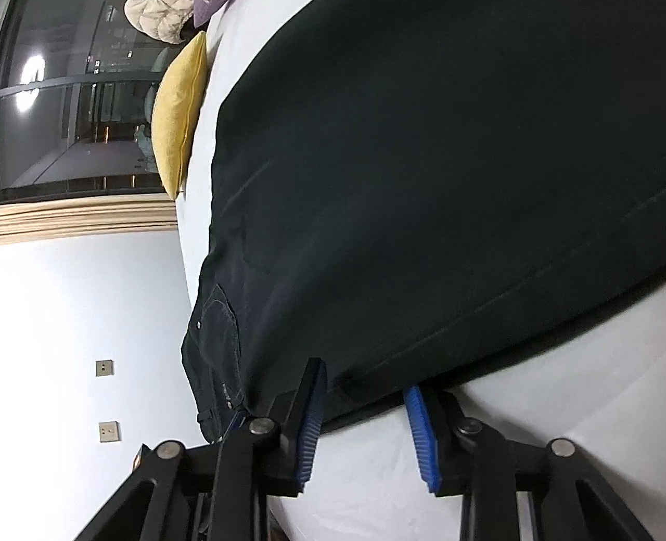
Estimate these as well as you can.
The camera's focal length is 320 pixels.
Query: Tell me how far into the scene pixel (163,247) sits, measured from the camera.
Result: About 79.5 inches
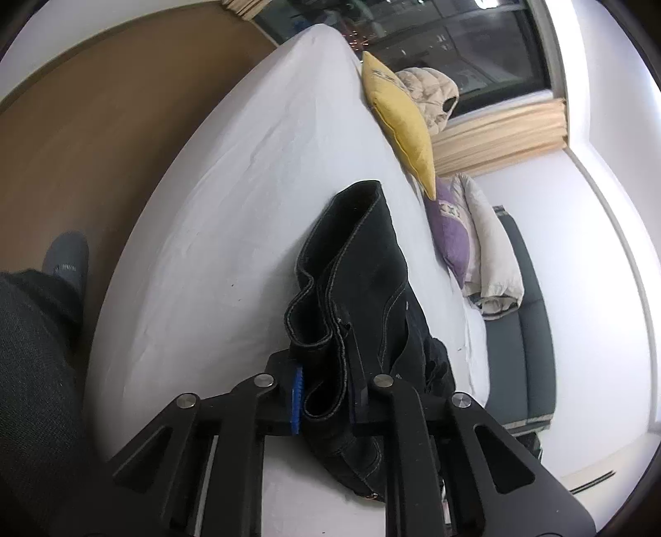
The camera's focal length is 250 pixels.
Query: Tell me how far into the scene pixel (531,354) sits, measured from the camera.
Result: About 63.1 inches
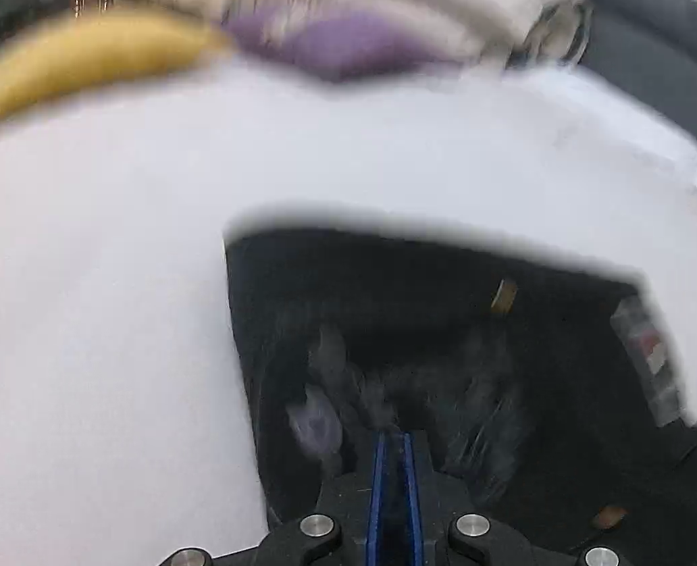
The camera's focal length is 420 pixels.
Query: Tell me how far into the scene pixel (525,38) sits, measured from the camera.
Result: About 48.8 inches
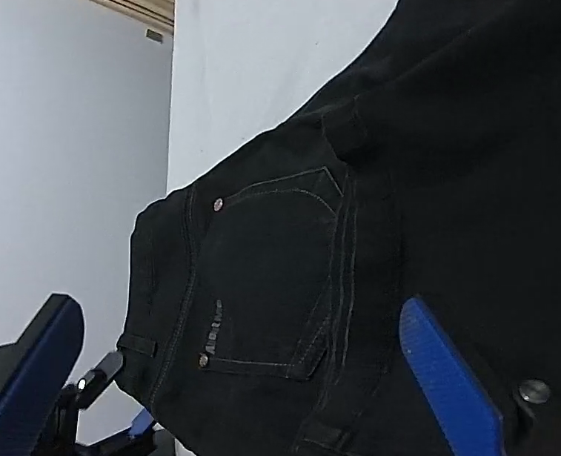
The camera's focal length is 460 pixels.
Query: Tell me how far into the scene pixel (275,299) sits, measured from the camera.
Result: About 9.7 inches
